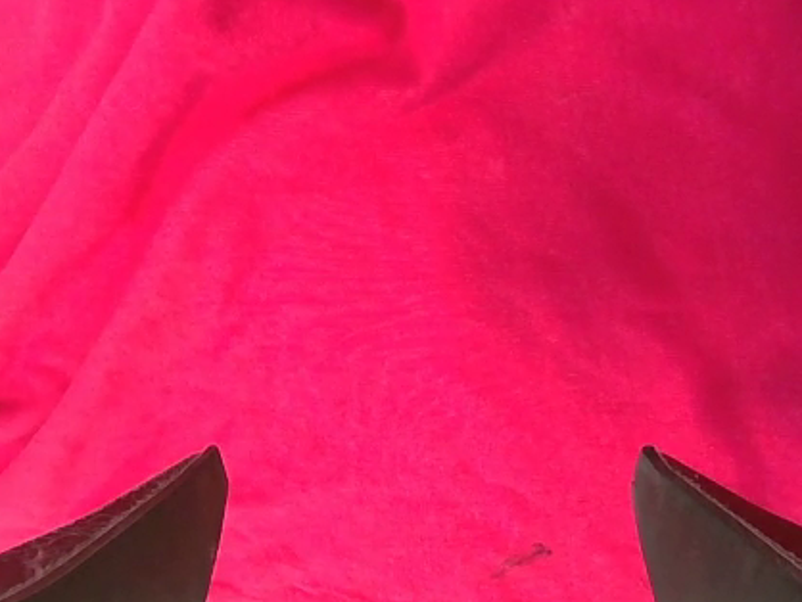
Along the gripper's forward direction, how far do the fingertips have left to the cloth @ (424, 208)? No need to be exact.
0.07 m

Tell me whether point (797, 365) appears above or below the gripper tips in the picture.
Above

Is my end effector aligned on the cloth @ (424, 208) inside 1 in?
Yes

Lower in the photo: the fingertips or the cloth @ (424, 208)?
The fingertips

